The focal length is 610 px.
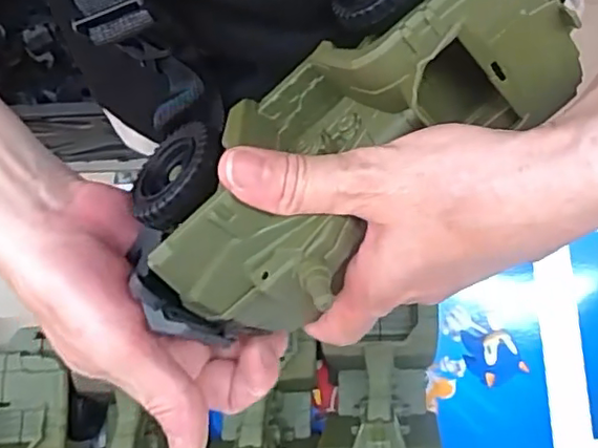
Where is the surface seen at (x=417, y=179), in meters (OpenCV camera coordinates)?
(0.039, -0.015, 0.197)

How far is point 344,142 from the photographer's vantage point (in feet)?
0.795

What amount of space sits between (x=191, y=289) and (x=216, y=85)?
0.384ft

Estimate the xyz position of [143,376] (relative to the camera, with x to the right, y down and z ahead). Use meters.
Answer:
(-0.055, 0.054, 0.255)

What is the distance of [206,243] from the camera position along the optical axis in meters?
0.228

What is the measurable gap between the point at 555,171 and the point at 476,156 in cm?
2.5

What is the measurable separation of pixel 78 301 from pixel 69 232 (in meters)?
0.030

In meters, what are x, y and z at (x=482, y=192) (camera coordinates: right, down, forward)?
(0.057, -0.010, 0.185)

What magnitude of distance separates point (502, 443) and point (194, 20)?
37.0 cm

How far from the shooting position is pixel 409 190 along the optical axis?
0.198 meters

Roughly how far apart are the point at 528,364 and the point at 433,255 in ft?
0.983

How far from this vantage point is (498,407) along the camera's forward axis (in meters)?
0.461

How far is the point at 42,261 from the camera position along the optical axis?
0.830 ft

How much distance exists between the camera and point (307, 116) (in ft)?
0.832

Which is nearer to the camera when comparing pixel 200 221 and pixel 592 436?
pixel 200 221

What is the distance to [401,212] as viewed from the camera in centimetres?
20.2

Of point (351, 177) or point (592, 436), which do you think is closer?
point (351, 177)

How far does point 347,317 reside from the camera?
0.795 feet

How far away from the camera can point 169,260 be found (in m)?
0.232

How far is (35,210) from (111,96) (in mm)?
146

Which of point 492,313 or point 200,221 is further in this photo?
point 492,313
